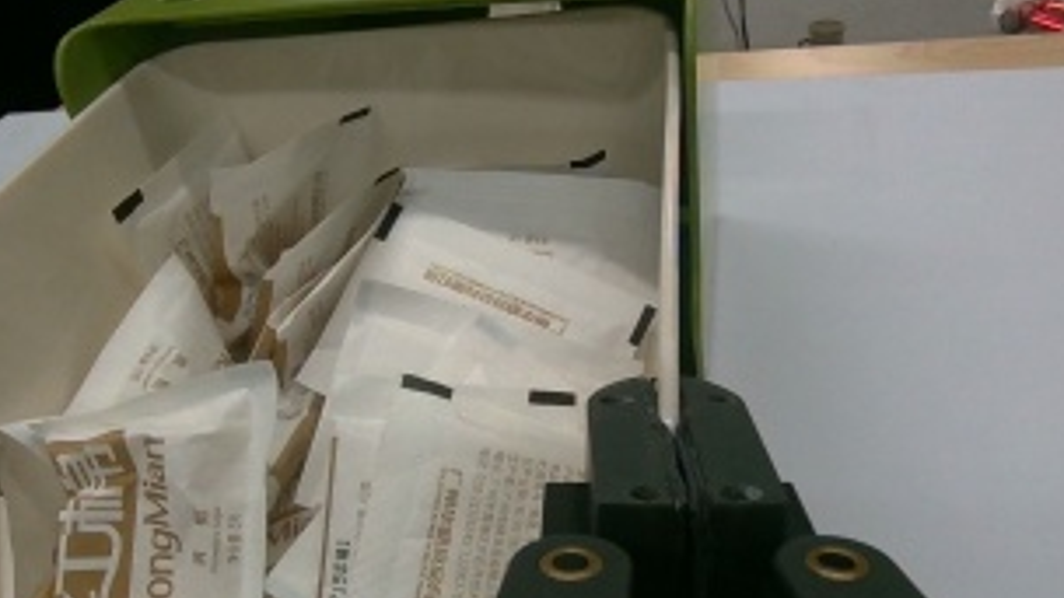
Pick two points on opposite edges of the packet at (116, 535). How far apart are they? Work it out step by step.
Actual size ≈ 5.2 cm
Endpoints: (3, 529), (265, 545)
Apparent size = √((265 − 3)² + (545 − 529)²) = 262 px
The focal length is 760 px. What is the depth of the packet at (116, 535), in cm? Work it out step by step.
Distance from the camera = focal length × actual size ÷ apparent size = 760 × 5.2 ÷ 262 = 15.1 cm
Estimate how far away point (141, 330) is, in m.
0.170
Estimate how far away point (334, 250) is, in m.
0.188
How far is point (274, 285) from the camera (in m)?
0.180
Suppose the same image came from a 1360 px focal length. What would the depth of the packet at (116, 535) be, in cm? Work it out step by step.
Distance from the camera = focal length × actual size ÷ apparent size = 1360 × 5.2 ÷ 262 = 27.0 cm
